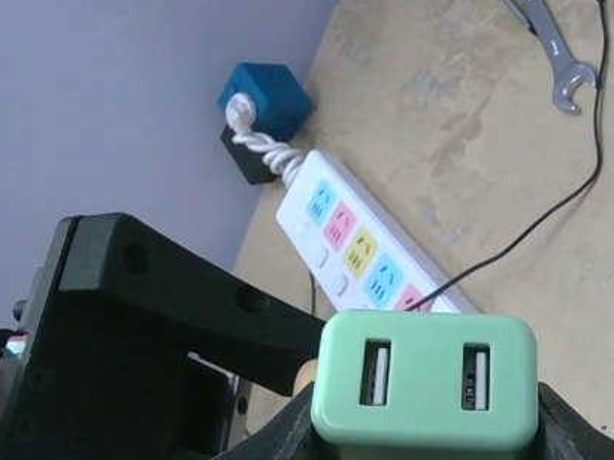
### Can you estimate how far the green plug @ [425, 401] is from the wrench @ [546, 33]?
~15.7 in

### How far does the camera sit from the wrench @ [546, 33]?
~17.3 in

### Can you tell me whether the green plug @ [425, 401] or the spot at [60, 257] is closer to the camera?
the green plug @ [425, 401]

